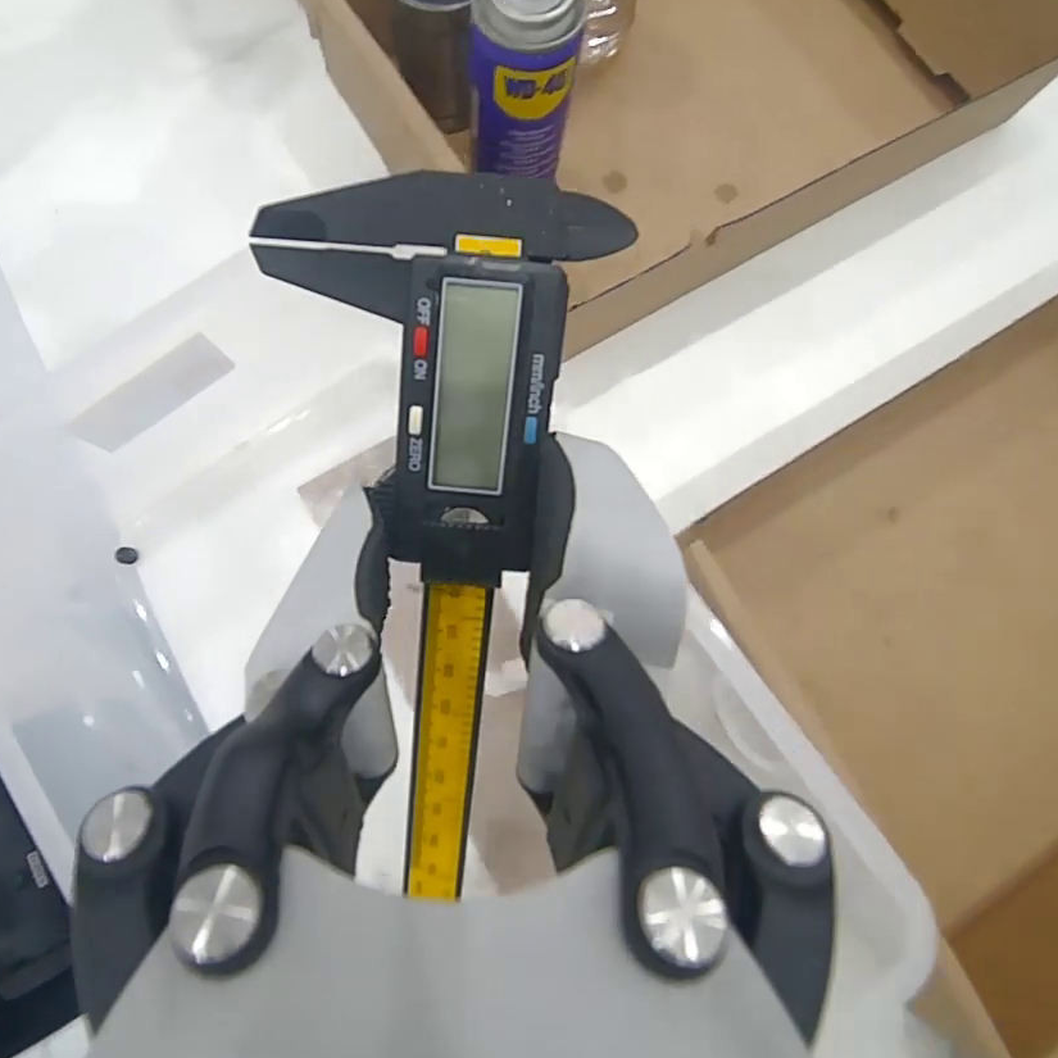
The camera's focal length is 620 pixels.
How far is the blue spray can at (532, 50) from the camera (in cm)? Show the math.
Actual span ≈ 4.1 cm
Edge pixels: (469, 49), (577, 52)
Apparent span = √((577 - 469)² + (52 - 49)²) = 108 px
Depth = focal length × actual span / apparent span = 620 × 4.1 / 108 = 23.5 cm
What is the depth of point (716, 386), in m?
0.29
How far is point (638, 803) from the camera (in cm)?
6.8
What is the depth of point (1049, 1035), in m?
0.18
